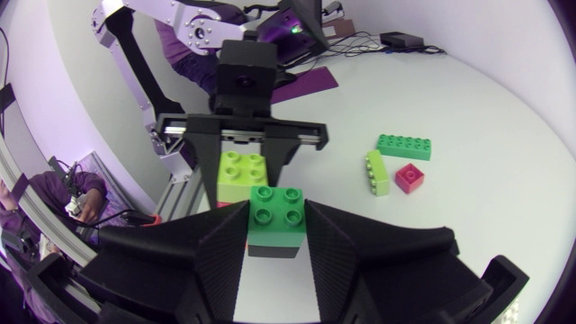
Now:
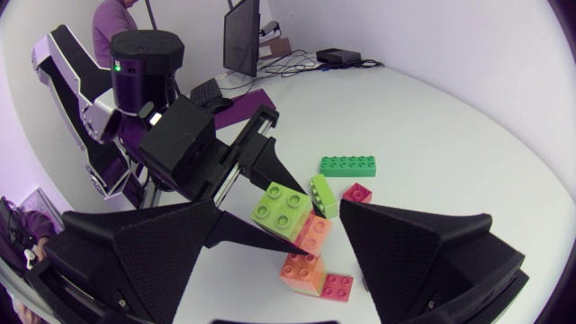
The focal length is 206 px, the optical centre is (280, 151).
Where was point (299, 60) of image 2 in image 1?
[363, 41]
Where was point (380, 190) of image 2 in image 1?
[432, 173]
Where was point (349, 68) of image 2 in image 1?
[412, 53]
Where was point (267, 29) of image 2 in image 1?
[330, 8]
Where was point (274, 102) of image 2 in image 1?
[337, 80]
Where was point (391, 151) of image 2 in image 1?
[448, 138]
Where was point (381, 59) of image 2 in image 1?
[443, 47]
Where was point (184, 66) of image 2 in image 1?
hidden
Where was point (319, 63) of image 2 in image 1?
[382, 45]
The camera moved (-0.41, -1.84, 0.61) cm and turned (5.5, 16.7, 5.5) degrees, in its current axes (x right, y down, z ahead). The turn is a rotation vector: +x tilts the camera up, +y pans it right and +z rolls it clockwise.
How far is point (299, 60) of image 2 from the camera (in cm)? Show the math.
Same point in image 1: (363, 41)
Lens distortion: too large to triangulate
Depth: about 111.3 cm
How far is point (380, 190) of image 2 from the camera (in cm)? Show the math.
Same point in image 1: (432, 173)
Lens distortion: too large to triangulate
Depth: about 29.2 cm
